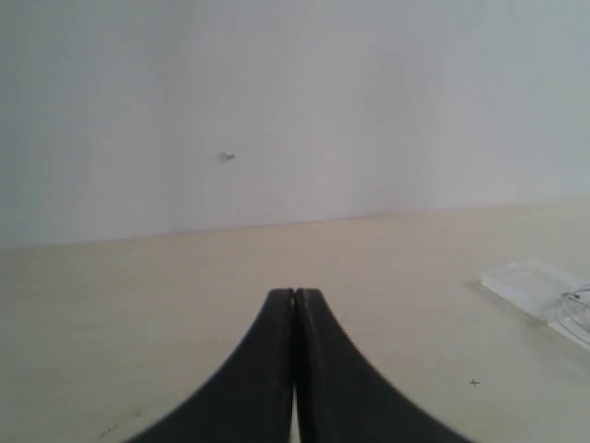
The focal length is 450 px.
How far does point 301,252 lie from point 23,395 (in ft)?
1.247

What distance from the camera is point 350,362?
0.081 m

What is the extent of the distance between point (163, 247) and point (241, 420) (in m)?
0.638

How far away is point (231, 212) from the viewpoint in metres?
0.719

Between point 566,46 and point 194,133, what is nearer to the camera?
point 194,133

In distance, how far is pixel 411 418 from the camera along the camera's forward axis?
6.5 centimetres

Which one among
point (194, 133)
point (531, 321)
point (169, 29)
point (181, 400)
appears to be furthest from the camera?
point (194, 133)

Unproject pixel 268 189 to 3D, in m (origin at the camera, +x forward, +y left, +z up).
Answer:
(0.723, 0.040, 0.018)

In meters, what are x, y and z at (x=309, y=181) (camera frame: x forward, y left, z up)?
(0.740, -0.026, 0.032)

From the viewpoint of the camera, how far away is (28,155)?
597mm

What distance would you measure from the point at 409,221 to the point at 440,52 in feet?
0.927

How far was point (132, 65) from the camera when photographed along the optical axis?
1.953 feet

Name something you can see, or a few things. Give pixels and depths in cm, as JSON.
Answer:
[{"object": "case", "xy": [525, 281], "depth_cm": 61.4}]

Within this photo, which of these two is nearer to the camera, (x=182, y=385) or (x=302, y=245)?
(x=182, y=385)

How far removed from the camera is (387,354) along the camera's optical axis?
0.463 metres

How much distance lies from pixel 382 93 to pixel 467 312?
0.357 metres

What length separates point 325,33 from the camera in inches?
25.88

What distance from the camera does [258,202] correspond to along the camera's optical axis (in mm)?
726
